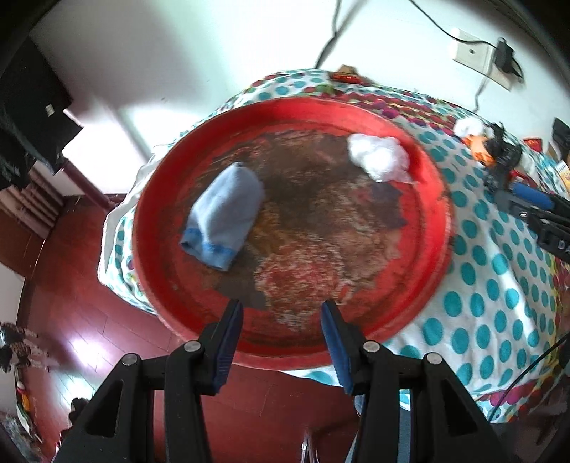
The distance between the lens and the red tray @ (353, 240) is nineteen centimetres.
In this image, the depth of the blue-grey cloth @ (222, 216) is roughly nineteen centimetres.
